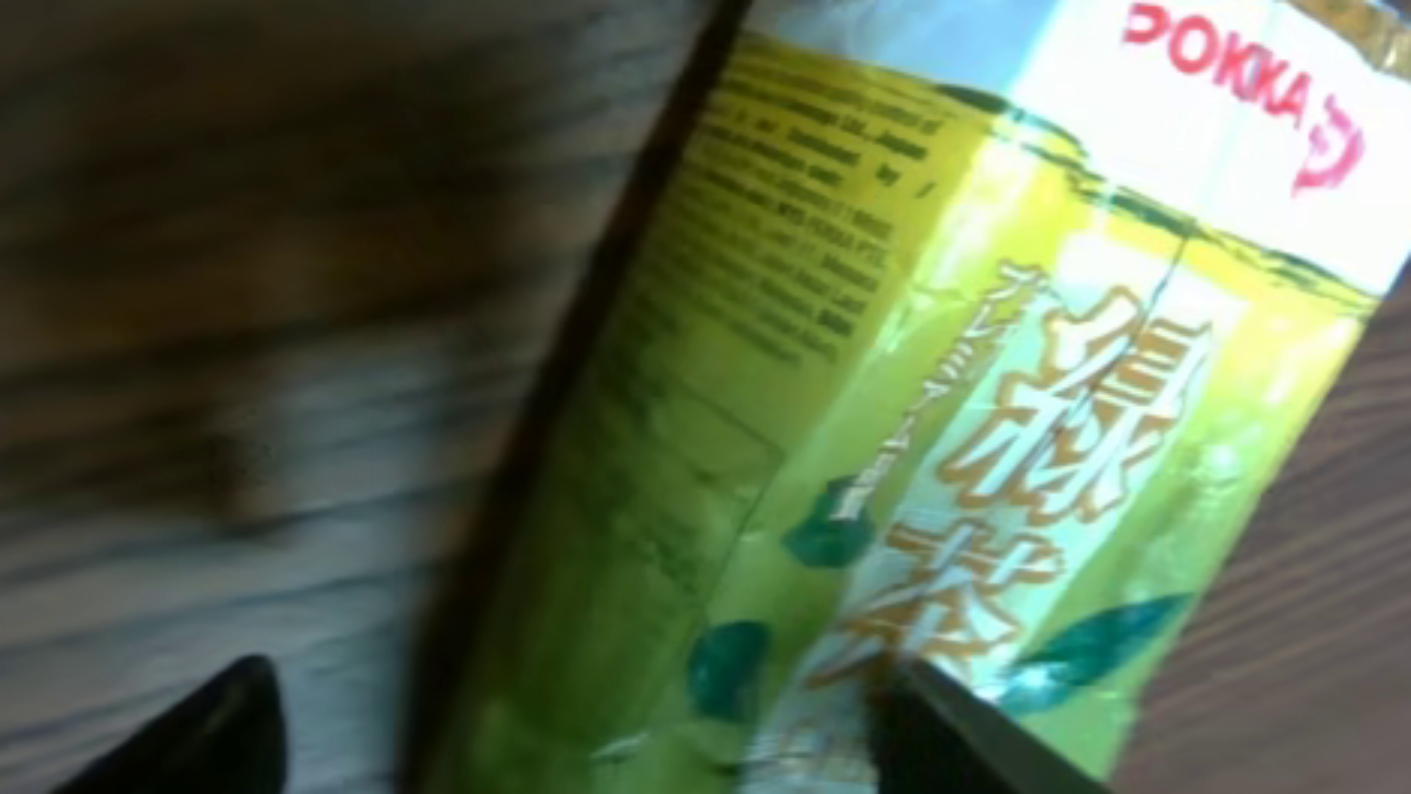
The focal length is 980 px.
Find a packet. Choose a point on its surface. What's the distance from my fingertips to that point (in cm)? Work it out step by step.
Where the fingertips would meet: pixel (575, 714), depth ≈ 9.5 cm
Packet: pixel (1078, 148), depth ≈ 7.3 cm
Ahead = object depth − fingertip depth = 7.3 − 9.5 = -2.2 cm
Right of the fingertips ≈ 3.8 cm
Down from the fingertips ≈ -5.0 cm
Total distance = √(ahead² + right² + down²) = √((-2.2)² + 3.8² + (-5.0)²) = 6.7 cm
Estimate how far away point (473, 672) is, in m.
0.106
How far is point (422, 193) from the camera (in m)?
0.103
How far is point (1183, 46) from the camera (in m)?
0.074
